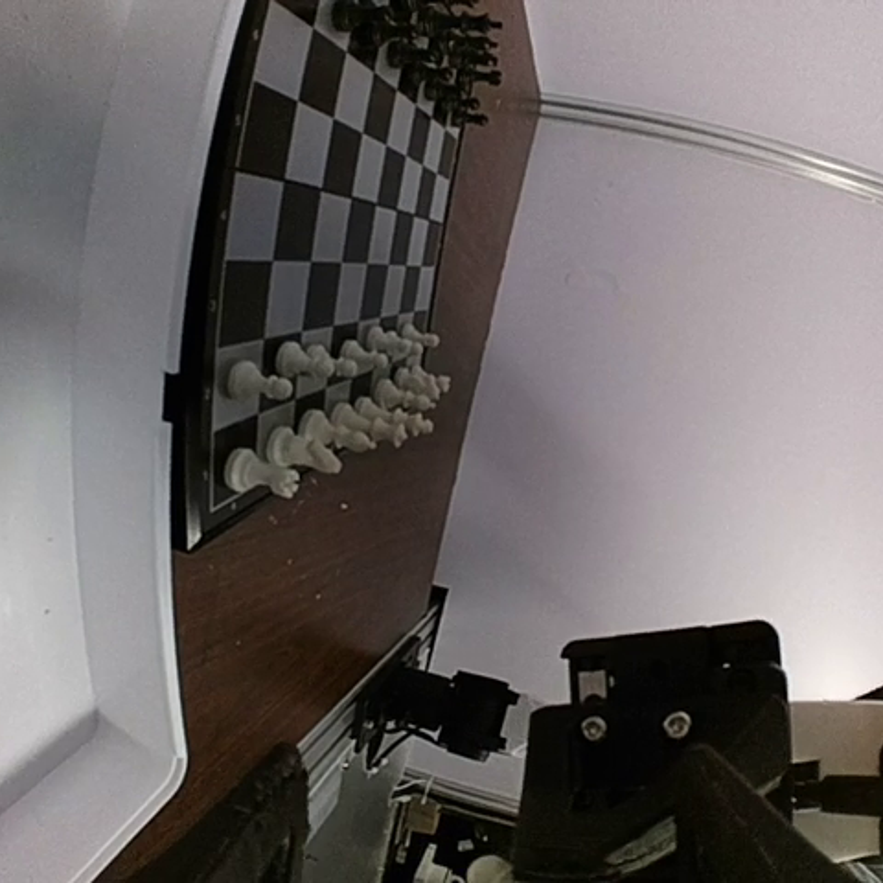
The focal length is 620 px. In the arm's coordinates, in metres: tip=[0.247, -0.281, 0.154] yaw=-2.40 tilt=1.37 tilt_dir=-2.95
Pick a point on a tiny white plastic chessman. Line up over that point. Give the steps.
Tiny white plastic chessman: at (247, 381)
Going straight down, the gripper lands at: (494, 779)
Offset right in the image ≈ 0.115 m (as if seen from straight overhead; perspective puts the point's pixel left of the landing spot)
Offset up in the image ≈ -0.058 m (as if seen from straight overhead; perspective puts the point's pixel above the landing spot)
Image right, in the arm's axes = (cos(yaw), sin(yaw)) = (cos(-2.40), sin(-2.40)) = (-0.737, -0.675)
Image up, in the arm's axes = (-sin(yaw), cos(yaw)) = (0.675, -0.737)
Move = offset right × image right + offset up × image up = 0.115 × (-0.737, -0.675) + (-0.058) × (0.675, -0.737) = (-0.124, -0.035) m
New position = tip + move = (0.247, -0.281) + (-0.124, -0.035) = (0.123, -0.316) m
Distance to move = √((-0.124)² + (-0.035)²) = 0.129 m
Already lined up (within 0.02 m)? 0.129 ≥ 0.02, so no
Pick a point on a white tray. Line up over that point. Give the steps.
White tray: at (35, 736)
Going straight down, the gripper lands at: (494, 779)
Offset right in the image ≈ -0.034 m
Offset up in the image ≈ -0.070 m (as if seen from straight overhead; perspective puts the point's pixel above the landing spot)
Image right, in the arm's axes = (cos(yaw), sin(yaw)) = (cos(-2.40), sin(-2.40)) = (-0.737, -0.675)
Image up, in the arm's axes = (-sin(yaw), cos(yaw)) = (0.675, -0.737)
Move = offset right × image right + offset up × image up = -0.034 × (-0.737, -0.675) + (-0.070) × (0.675, -0.737) = (-0.022, 0.075) m
New position = tip + move = (0.247, -0.281) + (-0.022, 0.075) = (0.225, -0.206) m
Distance to move = √((-0.022)² + 0.075²) = 0.078 m
Already lined up (within 0.02 m)? 0.078 ≥ 0.02, so no
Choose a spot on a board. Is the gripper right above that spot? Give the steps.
Board: at (330, 170)
Going straight down, the gripper lands at: (494, 779)
Offset right in the image ≈ 0.212 m (as if seen from straight overhead; perspective puts the point's pixel left of the landing spot)
Offset up in the image ≈ -0.022 m (as if seen from straight overhead; perspective puts the point's pixel above the landing spot)
Image right, in the arm's axes = (cos(yaw), sin(yaw)) = (cos(-2.40), sin(-2.40)) = (-0.737, -0.675)
Image up, in the arm's axes = (-sin(yaw), cos(yaw)) = (0.675, -0.737)
Move = offset right × image right + offset up × image up = 0.212 × (-0.737, -0.675) + (-0.022) × (0.675, -0.737) = (-0.171, -0.127) m
New position = tip + move = (0.247, -0.281) + (-0.171, -0.127) = (0.076, -0.408) m
Distance to move = √((-0.171)² + (-0.127)²) = 0.213 m
Lined up (within 0.02 m)? 0.213 ≥ 0.02, so no
